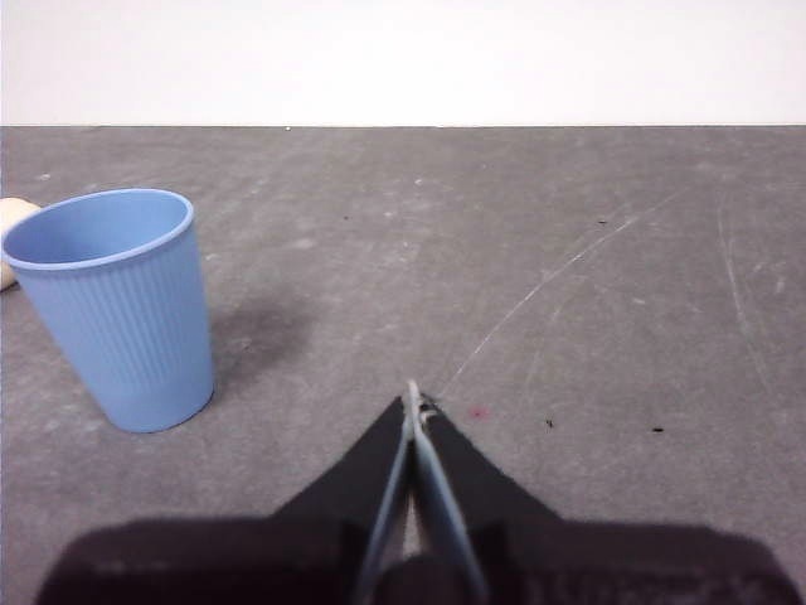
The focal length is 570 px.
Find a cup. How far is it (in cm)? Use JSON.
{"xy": [117, 306], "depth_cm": 24.3}
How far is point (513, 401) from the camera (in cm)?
30.2
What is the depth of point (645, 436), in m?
0.277
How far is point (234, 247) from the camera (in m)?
0.462
